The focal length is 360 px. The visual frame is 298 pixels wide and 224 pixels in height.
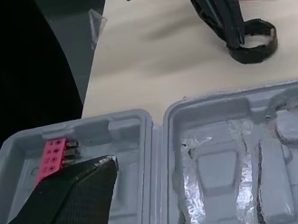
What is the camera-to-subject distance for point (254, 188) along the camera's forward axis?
212 mm

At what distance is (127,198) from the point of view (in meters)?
0.250

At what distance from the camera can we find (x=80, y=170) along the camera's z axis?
0.084m

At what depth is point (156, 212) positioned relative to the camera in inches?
8.19

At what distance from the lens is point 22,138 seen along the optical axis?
32.0 centimetres

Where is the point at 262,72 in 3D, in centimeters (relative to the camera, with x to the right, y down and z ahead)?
(9.6, -3.3, 29.1)

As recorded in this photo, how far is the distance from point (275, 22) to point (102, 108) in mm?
178

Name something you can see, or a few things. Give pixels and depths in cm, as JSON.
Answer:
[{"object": "tool case", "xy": [256, 176], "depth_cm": 21.7}]

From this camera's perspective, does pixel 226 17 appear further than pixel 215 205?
Yes

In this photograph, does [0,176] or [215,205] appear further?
[0,176]

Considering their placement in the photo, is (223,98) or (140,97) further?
(140,97)

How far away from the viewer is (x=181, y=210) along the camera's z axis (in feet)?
0.704

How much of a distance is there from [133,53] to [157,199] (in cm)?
20.5

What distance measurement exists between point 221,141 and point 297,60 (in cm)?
10.3

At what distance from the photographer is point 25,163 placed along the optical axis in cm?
31.3

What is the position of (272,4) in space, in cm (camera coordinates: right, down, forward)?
(12.0, -10.5, 33.7)

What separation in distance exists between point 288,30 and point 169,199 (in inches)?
7.58

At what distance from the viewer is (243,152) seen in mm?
232
